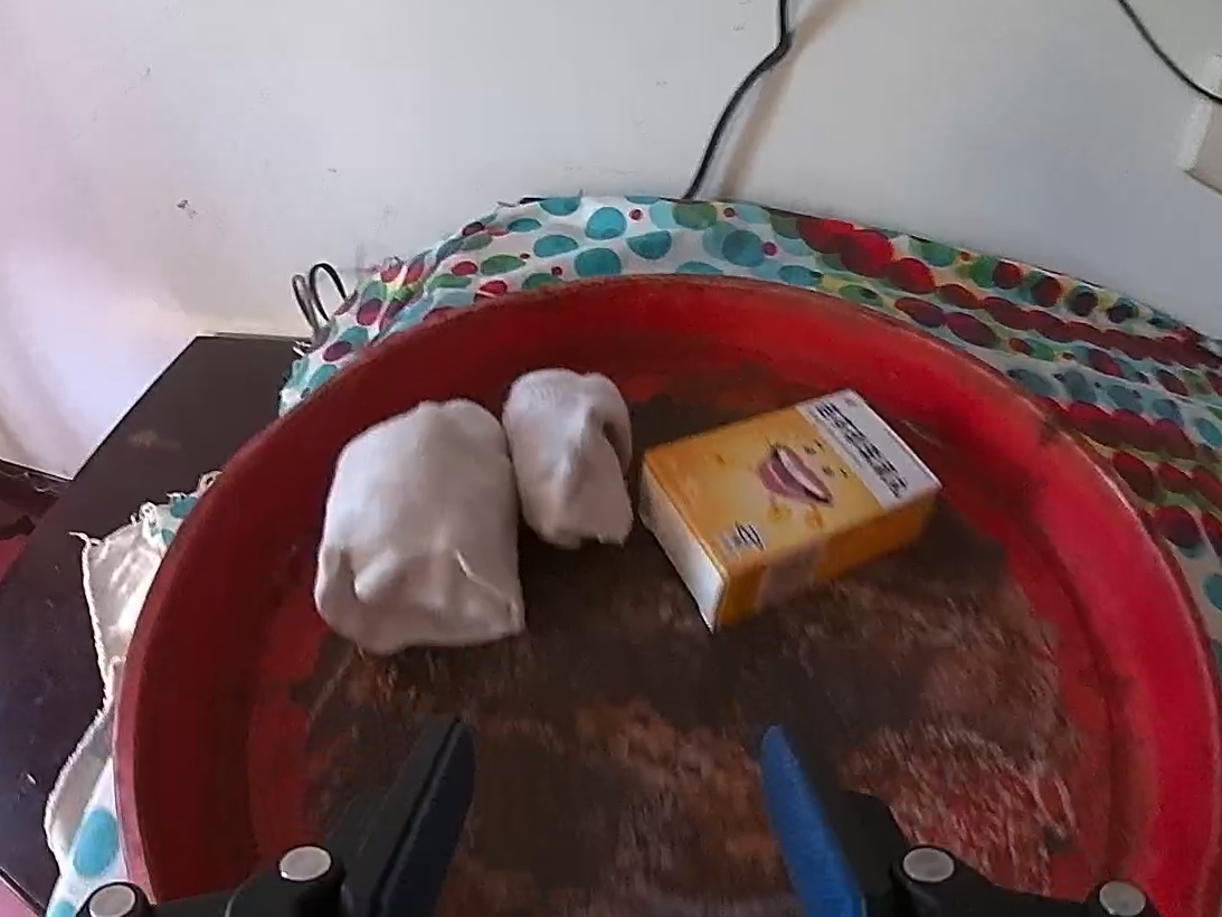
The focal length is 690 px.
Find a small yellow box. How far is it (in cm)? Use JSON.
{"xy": [784, 502], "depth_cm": 19.9}
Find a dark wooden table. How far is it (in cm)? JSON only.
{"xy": [67, 580], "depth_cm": 38.8}
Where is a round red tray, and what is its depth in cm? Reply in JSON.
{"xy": [1129, 557], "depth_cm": 18.9}
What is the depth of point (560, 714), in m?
0.189
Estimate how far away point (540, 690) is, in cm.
19.3
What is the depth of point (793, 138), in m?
0.337
